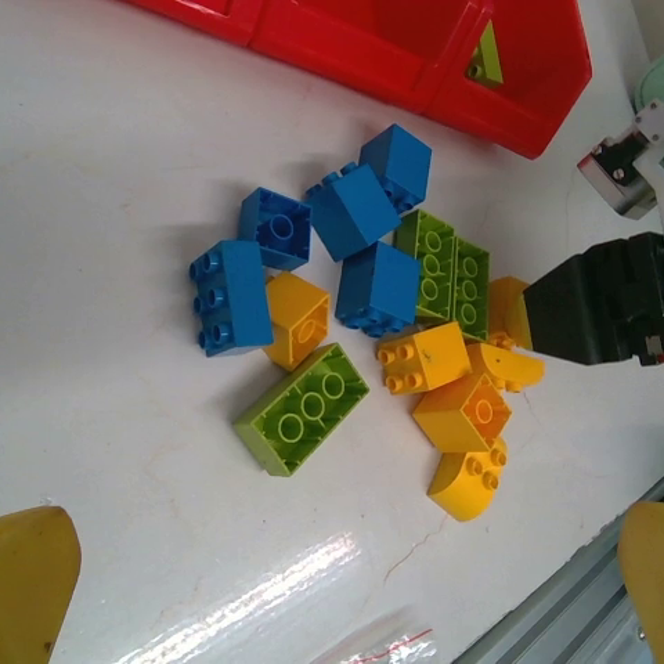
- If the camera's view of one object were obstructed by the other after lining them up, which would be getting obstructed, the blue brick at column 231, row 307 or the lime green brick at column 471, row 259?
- The lime green brick
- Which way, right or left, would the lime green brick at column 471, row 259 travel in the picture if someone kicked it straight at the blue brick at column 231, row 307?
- Left
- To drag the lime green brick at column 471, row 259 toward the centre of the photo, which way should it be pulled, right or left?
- Left
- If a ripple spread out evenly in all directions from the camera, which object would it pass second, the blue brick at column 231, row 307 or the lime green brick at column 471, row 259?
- The lime green brick
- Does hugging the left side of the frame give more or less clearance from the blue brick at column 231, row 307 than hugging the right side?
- Less
